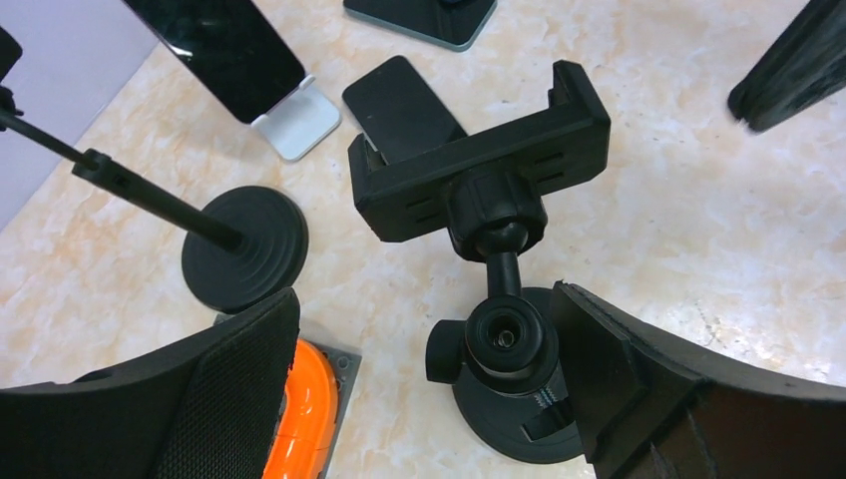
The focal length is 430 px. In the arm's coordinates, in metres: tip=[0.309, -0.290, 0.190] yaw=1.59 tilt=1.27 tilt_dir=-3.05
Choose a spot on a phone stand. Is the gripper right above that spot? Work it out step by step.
Phone stand: pixel (303, 117)
Where the gripper would land: (486, 357)
Gap right in the image ≈ -0.156 m
Gap up in the image ≈ 0.217 m
Image right, in the arm's axes = (cos(yaw), sin(yaw)) = (cos(1.59), sin(1.59)) = (-0.019, 1.000)
Image up, in the arm's axes = (-sin(yaw), cos(yaw)) = (-1.000, -0.019)
Move = gap right · image right + gap up · image up = -0.156 · (-0.019, 1.000) + 0.217 · (-1.000, -0.019) = (-0.214, -0.160) m
New position = tip + move = (0.309, -0.290) + (-0.214, -0.160) = (0.095, -0.450) m
Length of the move = √((-0.214)² + (-0.160)²) = 0.267 m
Lined up (within 0.02 m)? 0.267 ≥ 0.02, so no
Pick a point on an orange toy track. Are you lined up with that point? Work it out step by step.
Orange toy track: pixel (306, 428)
Where the gripper would land: (486, 357)
Gap right in the image ≈ -0.120 m
Gap up in the image ≈ -0.047 m
Image right, in the arm's axes = (cos(yaw), sin(yaw)) = (cos(1.59), sin(1.59)) = (-0.019, 1.000)
Image up, in the arm's axes = (-sin(yaw), cos(yaw)) = (-1.000, -0.019)
Move = gap right · image right + gap up · image up = -0.120 · (-0.019, 1.000) + (-0.047) · (-1.000, -0.019) = (0.049, -0.119) m
New position = tip + move = (0.309, -0.290) + (0.049, -0.119) = (0.358, -0.409) m
Length of the move = √(0.049² + (-0.119)²) = 0.129 m
Lined up (within 0.02 m)? 0.129 ≥ 0.02, so no
